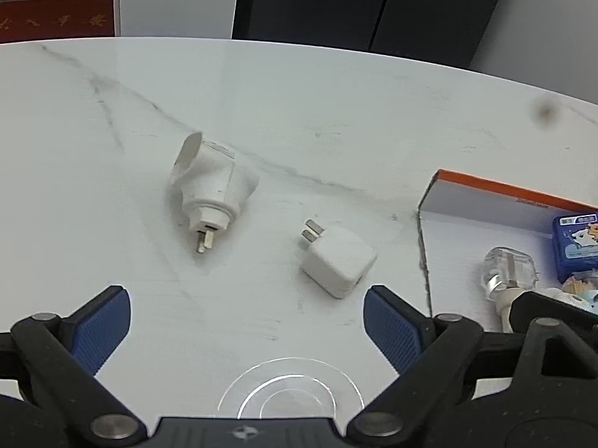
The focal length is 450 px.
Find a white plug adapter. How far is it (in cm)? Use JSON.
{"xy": [212, 188], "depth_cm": 30.4}
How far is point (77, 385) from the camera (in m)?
0.070
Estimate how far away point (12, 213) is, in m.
0.315
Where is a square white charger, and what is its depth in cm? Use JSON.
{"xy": [338, 259], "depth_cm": 29.8}
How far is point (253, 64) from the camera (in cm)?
48.8
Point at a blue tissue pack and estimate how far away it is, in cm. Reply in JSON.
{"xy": [597, 241], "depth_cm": 31.2}
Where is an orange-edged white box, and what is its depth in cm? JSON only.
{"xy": [491, 202], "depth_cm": 35.3}
